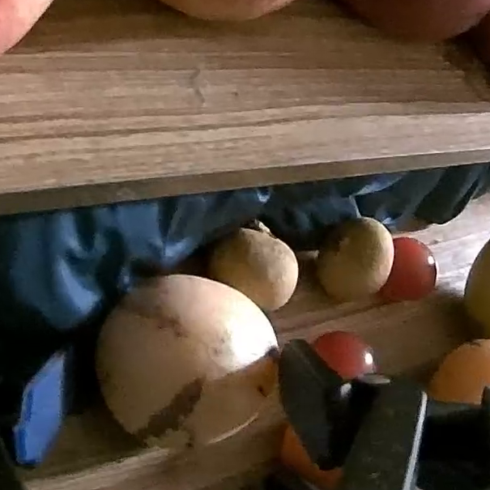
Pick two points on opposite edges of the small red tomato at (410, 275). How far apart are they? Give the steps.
True size ≈ 2.3 cm
Endpoints: (402, 301), (421, 242)
Size in the image = √((421 − 402)² + (301 − 242)²) = 62 px
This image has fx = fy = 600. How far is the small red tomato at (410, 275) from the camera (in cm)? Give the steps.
Distance = focal length × true size / size in the image = 600 × 2.3 / 62 = 22.3 cm
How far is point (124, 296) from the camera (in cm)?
15.5
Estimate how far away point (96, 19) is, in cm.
14.3
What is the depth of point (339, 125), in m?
0.159
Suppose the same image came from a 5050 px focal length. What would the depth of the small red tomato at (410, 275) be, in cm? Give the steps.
Distance = focal length × true size / size in the image = 5050 × 2.3 / 62 = 187.3 cm
